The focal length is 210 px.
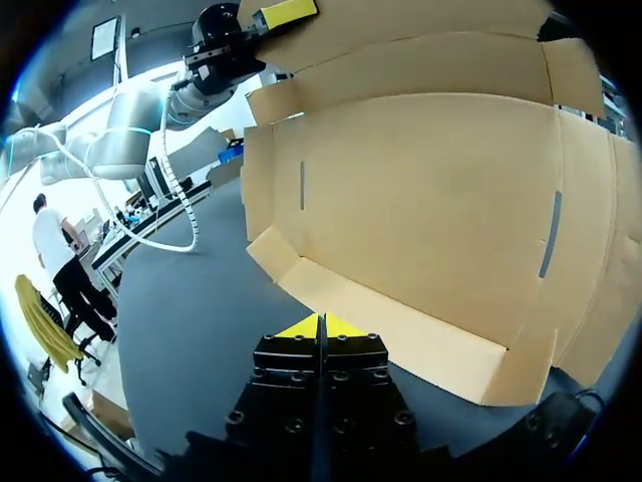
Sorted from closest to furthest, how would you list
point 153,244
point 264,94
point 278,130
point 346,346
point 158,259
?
point 346,346, point 264,94, point 278,130, point 158,259, point 153,244

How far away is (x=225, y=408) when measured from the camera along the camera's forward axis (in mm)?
93

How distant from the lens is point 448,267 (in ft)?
0.35

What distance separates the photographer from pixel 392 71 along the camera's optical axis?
0.314 ft

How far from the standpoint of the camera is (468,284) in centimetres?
10.0

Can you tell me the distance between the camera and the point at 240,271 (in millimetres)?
219

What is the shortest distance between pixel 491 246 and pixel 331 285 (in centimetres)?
12.3

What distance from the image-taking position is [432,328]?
0.11 meters

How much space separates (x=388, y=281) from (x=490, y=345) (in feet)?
0.28

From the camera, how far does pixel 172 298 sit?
203mm

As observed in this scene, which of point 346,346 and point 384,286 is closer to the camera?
point 346,346

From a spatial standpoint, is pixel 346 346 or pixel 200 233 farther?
pixel 200 233

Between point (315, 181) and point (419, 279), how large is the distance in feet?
0.37

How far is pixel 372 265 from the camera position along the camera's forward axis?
0.495 feet

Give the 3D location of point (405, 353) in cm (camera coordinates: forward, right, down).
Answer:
(10.7, 4.9, 6.7)

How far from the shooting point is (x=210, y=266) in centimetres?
24.3

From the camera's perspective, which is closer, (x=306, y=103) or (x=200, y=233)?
(x=306, y=103)

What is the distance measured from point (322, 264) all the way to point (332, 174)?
0.265 feet

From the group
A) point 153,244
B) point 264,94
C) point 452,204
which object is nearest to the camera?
point 452,204

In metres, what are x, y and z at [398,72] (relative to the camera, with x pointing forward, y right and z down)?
(0.094, 0.047, -0.105)

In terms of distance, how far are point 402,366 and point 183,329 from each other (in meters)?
0.19

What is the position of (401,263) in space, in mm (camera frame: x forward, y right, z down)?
(133, 52, 15)
